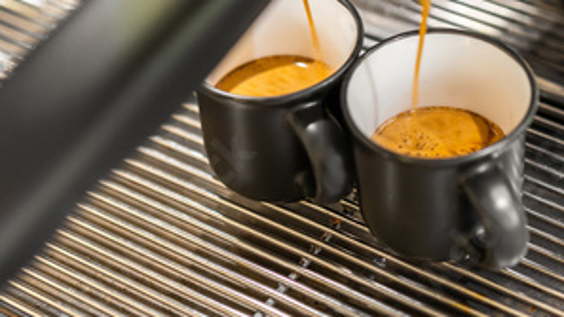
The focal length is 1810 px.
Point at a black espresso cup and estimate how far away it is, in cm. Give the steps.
Pixel: (443, 183)
Edge pixels: (428, 33), (458, 259)
Span in the image = sqrt((458 - 428)^2 + (259 - 33)^2) = 228 px
Real span: about 7.5 cm
Depth = focal length * real span / span in the image = 1810 * 7.5 / 228 = 59.5 cm
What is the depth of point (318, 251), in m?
0.616
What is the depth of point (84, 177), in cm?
45.0
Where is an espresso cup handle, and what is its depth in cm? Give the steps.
Pixel: (496, 217)
Edge pixels: (487, 164), (506, 266)
Span in the image = sqrt((506 - 487)^2 + (266 - 164)^2) = 104 px
Real span: about 3.3 cm
Depth = focal length * real span / span in the image = 1810 * 3.3 / 104 = 57.4 cm
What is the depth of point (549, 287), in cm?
60.0
